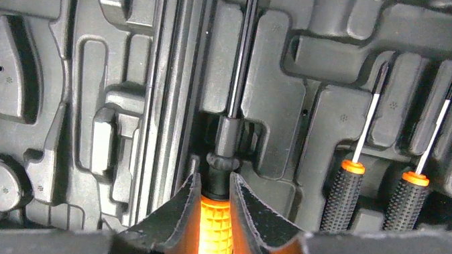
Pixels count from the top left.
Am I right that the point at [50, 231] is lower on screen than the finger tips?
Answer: Yes.
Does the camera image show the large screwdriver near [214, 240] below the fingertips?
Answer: Yes.
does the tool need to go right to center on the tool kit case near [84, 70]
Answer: No.
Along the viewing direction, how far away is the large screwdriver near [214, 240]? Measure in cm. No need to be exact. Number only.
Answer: 15
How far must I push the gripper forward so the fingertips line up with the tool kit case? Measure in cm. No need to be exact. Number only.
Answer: 6
